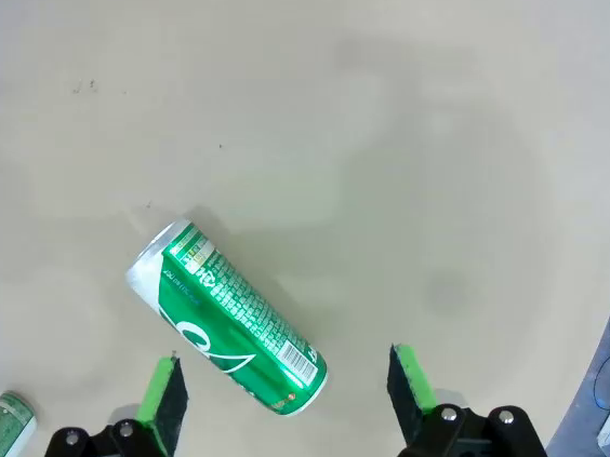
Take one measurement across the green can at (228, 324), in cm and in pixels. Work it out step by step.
Physical size ≈ 4.8 cm
Endpoints: (201, 352), (259, 294)
Size in the image = √((259 − 201)² + (352 − 294)²) = 82 px
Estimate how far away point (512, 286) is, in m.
0.25
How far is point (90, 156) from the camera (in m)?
0.22
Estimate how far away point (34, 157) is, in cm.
22.3
